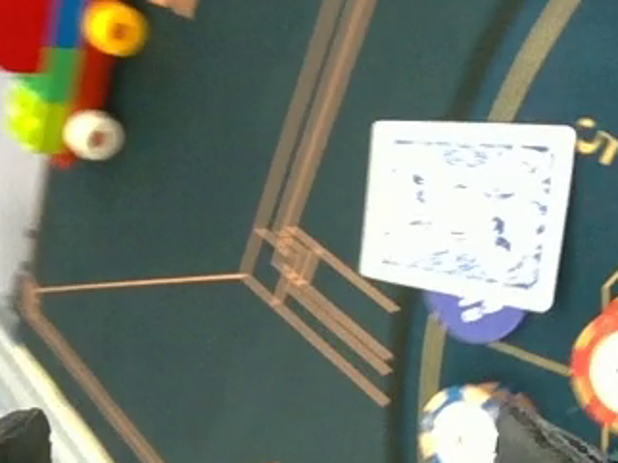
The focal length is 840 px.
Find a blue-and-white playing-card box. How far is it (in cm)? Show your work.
Pixel: (465, 179)
Edge pixels: (458, 297), (475, 124)
Size in the image = √((475 - 458)² + (297 - 124)²) = 174 px
Physical size ≈ 6.5 cm
Depth = focal length · physical size / size in the image = 840 · 6.5 / 174 = 31.4 cm
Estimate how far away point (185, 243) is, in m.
0.464
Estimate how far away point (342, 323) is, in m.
0.382
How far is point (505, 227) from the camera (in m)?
0.302
